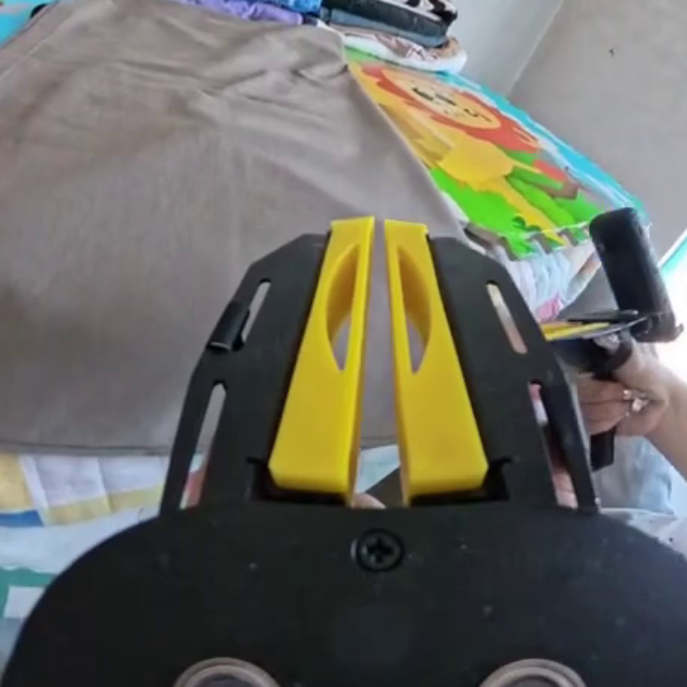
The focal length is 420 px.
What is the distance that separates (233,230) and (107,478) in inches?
6.82

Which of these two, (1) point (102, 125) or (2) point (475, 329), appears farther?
(1) point (102, 125)

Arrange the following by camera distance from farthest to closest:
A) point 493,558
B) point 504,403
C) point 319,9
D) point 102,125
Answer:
1. point 319,9
2. point 102,125
3. point 504,403
4. point 493,558

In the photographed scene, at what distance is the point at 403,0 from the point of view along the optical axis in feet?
2.53

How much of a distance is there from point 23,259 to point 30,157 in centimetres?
9.6

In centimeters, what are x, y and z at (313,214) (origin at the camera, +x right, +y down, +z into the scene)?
(-2.4, -9.8, 31.5)

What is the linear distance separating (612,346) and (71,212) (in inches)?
14.20

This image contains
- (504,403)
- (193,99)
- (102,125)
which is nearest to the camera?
(504,403)

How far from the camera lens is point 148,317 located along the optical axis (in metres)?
0.22

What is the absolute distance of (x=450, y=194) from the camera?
44.4 cm

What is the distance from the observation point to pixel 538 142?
0.81 m

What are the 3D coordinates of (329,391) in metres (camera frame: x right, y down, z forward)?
(-0.003, 0.009, 0.080)

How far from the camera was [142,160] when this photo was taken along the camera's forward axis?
276 mm

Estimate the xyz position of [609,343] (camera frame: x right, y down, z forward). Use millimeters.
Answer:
(178, 9, 254)

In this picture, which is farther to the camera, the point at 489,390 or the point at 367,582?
the point at 489,390

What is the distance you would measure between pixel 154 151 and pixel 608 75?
2113 mm

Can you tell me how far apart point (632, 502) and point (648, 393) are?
0.29 meters

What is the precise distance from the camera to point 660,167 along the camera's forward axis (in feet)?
4.73

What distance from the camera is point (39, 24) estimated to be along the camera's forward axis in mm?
328

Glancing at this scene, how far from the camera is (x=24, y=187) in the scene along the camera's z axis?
216 millimetres

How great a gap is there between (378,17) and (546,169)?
0.57 m

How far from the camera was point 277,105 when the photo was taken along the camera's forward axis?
41.2 centimetres

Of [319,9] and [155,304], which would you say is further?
[319,9]
